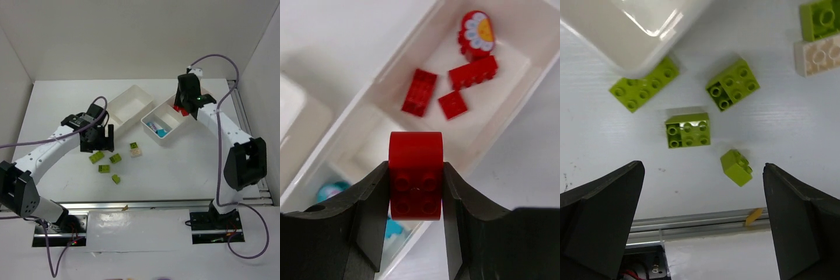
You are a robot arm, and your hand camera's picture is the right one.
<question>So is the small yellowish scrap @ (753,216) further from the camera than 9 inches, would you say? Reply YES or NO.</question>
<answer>YES</answer>
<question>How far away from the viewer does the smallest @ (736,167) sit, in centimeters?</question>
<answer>It's 25.7 centimeters away.</answer>
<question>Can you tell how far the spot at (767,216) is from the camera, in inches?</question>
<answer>It's roughly 13.5 inches from the lens.</answer>
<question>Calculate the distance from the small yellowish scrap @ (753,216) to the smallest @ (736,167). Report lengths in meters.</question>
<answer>Looks like 0.126 meters.</answer>
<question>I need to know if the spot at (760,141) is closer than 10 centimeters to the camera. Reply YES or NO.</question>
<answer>NO</answer>
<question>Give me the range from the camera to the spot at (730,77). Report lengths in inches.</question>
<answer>Close to 8.6 inches.</answer>
